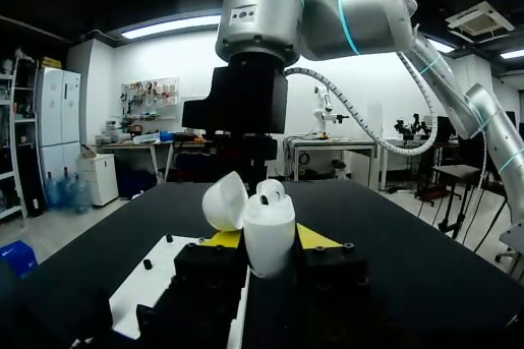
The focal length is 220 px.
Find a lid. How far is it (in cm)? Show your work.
Position in the image: (226, 199)
Opposite edges: (215, 183), (238, 229)
Size in the image = √((238 − 215)² + (229 − 183)²) = 51 px
True size ≈ 2.7 cm
Depth = focal length × true size / size in the image = 220 × 2.7 / 51 = 11.6 cm
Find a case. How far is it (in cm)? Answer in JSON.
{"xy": [269, 234], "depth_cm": 9.7}
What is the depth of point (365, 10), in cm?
19.4
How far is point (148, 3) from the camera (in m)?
2.418
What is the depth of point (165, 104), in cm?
303.2
